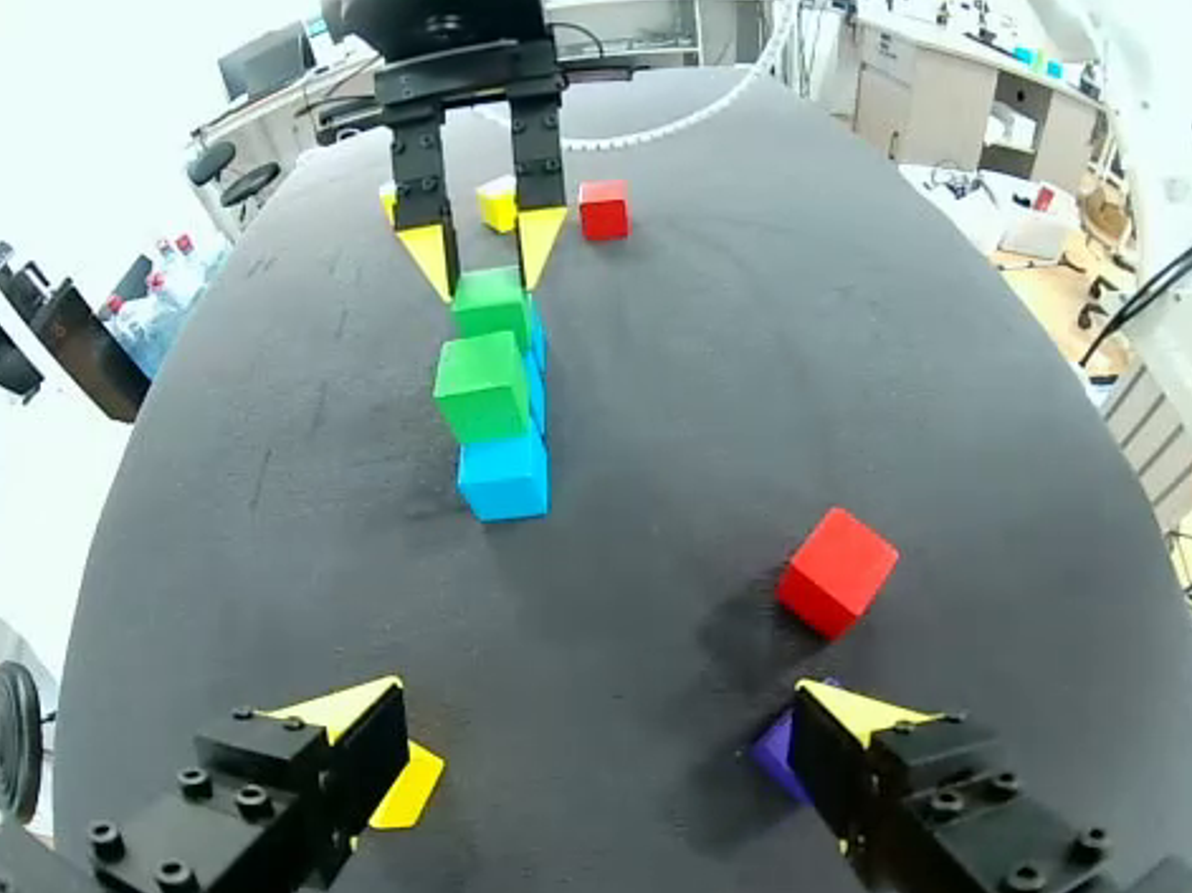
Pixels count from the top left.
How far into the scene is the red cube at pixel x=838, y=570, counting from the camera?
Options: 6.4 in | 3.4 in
6.4 in
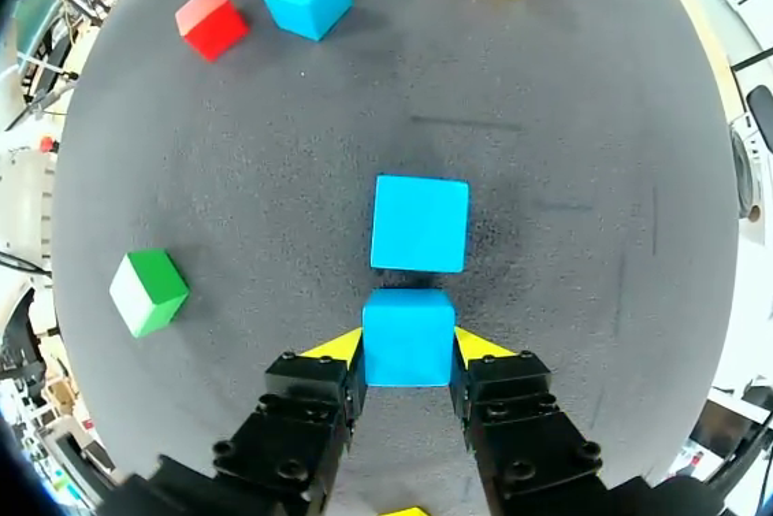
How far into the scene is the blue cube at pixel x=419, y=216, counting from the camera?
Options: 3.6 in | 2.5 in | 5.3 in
3.6 in
